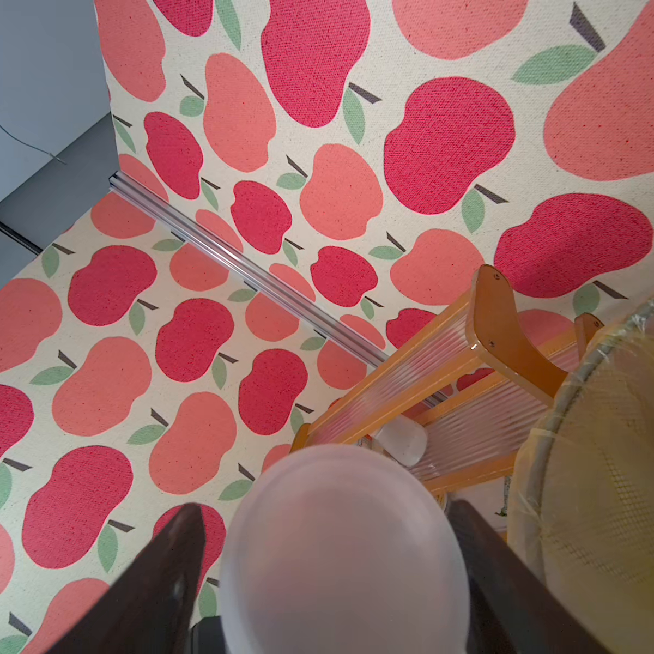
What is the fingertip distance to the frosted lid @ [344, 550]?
Approximately 2.0 cm.
